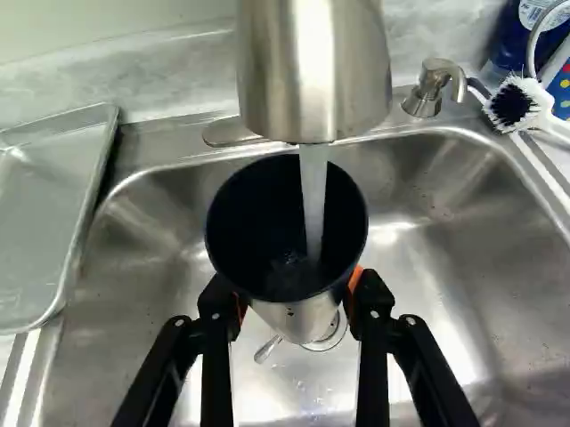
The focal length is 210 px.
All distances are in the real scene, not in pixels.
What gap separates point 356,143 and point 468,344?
350mm

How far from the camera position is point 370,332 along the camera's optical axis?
0.363 feet

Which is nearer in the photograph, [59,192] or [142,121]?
[59,192]

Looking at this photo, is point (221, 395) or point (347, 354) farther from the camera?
point (347, 354)

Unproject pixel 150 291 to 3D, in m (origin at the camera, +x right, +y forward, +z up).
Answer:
(-0.219, 0.320, -0.107)

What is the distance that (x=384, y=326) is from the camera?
115 millimetres

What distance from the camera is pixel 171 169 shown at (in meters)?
0.292

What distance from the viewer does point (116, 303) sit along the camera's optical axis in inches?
9.96

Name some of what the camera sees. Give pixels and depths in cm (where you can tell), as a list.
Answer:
- cup (300, 318)
- faucet (313, 71)
- metal tray (44, 213)
- scrub brush (517, 106): 24.5 cm
- soap dispenser (434, 87): 27.2 cm

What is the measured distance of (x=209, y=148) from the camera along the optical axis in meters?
0.298

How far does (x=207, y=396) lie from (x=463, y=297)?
400 millimetres

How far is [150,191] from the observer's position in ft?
0.993

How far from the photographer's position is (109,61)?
11.08 inches

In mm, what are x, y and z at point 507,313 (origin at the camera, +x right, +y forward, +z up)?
(276, 265, -120)

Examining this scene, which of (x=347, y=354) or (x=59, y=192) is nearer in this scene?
(x=59, y=192)

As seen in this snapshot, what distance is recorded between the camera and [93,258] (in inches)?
9.02

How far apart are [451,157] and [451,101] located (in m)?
0.082

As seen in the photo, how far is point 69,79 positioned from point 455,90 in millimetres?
505
